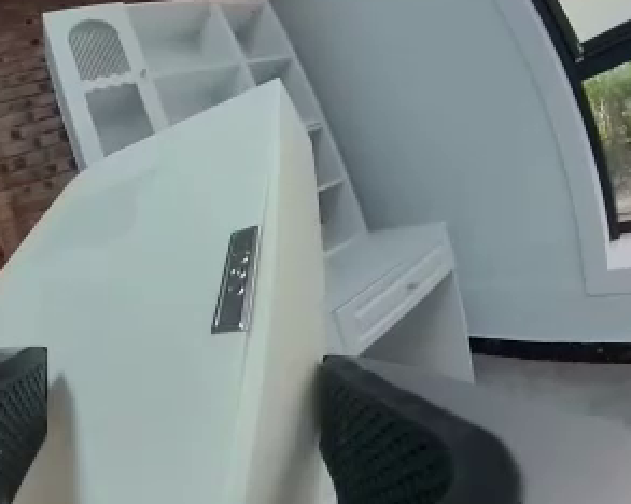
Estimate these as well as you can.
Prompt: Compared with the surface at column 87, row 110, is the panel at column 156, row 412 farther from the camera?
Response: No

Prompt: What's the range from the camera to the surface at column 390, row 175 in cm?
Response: I'd estimate 161.9cm.

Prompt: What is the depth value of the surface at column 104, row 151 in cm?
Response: About 79.3cm from the camera.

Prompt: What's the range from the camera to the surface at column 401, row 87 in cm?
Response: The surface at column 401, row 87 sits about 139.0cm away.

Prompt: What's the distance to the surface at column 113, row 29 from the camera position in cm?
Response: 79.5cm from the camera.

